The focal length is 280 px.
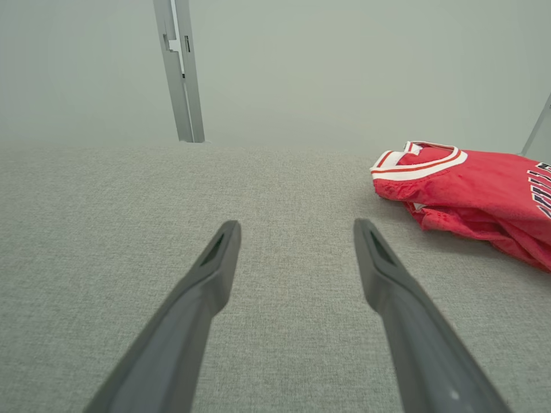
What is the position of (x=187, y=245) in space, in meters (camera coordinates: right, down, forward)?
(-0.078, 0.035, 0.258)

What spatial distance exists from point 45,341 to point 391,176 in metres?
0.309

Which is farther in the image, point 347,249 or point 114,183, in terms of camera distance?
point 114,183

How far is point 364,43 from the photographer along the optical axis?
2.195 ft

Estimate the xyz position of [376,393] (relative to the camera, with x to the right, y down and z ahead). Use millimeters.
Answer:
(61, 114, 168)

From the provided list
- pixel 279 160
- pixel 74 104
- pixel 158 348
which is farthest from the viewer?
pixel 74 104

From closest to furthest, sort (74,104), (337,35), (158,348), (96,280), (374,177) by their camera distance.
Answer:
(158,348) < (96,280) < (374,177) < (337,35) < (74,104)

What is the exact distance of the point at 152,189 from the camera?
331mm

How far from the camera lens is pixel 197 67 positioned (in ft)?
2.330

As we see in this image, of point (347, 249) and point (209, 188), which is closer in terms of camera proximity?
point (347, 249)

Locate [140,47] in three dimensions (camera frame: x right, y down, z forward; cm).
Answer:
(-32.7, -38.8, 68.8)

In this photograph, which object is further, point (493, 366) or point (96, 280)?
point (96, 280)

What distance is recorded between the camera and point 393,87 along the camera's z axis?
72.3 centimetres

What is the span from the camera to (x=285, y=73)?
71.2 centimetres

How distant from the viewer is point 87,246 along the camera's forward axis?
0.831 ft

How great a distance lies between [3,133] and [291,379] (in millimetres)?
1072

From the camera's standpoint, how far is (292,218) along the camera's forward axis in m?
0.292

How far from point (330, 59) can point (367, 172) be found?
435 mm

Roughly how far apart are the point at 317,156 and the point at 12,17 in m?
0.815

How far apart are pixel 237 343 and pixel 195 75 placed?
70.3 cm

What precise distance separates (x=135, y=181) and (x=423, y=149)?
34.4 centimetres

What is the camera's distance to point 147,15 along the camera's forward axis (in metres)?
0.650

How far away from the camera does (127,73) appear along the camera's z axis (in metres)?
0.722
